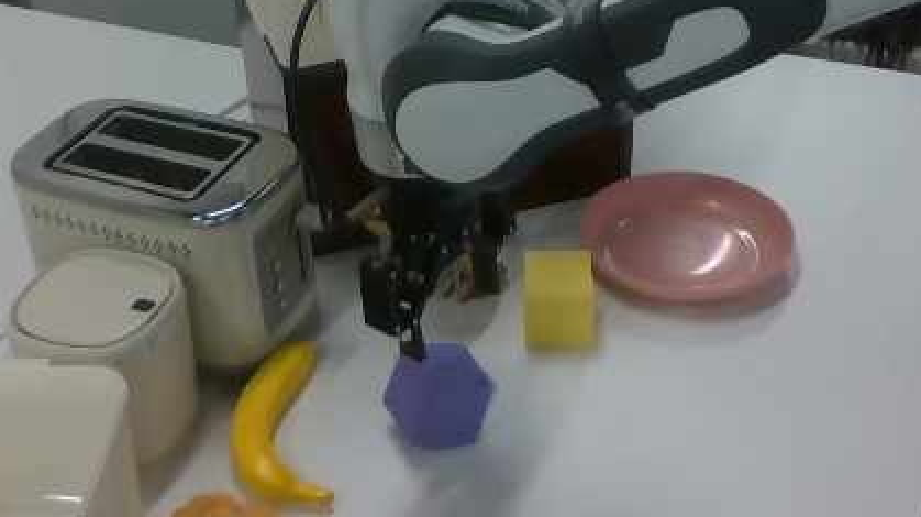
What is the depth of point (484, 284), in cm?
105.8
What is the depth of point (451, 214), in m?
0.936
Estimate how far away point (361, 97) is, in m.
0.888
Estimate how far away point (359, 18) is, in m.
0.843
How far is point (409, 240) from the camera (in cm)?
95.3
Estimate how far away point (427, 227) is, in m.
0.939
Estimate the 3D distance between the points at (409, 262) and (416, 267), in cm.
0.9
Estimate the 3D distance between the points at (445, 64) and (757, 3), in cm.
17.1
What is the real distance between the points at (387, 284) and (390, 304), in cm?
1.7
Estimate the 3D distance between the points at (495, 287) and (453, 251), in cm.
7.5
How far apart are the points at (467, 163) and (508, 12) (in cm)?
9.3
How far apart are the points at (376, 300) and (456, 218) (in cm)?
8.3
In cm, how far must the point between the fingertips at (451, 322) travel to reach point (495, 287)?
4.5
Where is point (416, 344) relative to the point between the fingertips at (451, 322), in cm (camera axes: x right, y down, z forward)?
-3.0, 1.1, -4.2
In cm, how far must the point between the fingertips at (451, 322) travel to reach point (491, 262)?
5.5
